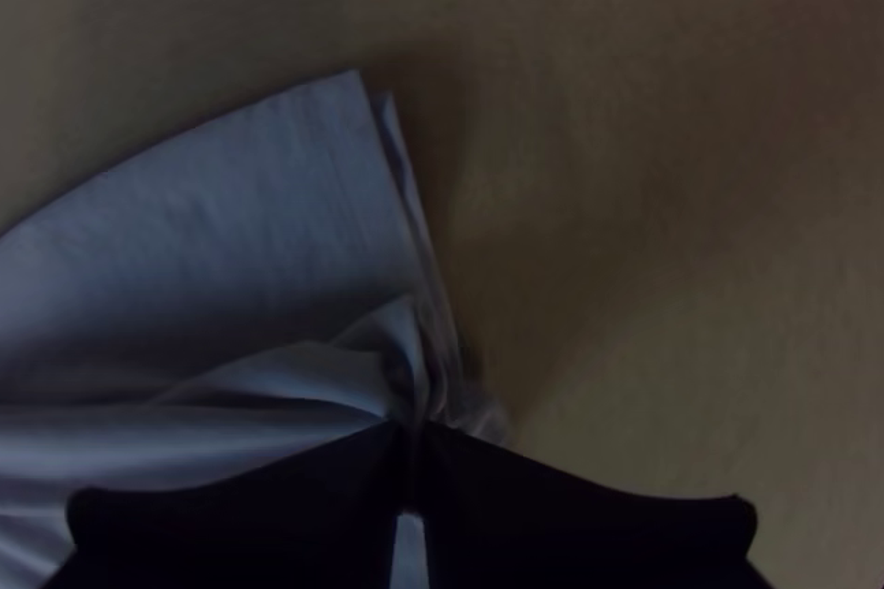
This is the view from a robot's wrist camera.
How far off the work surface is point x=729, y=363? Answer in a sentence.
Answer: Its height is 0 mm.
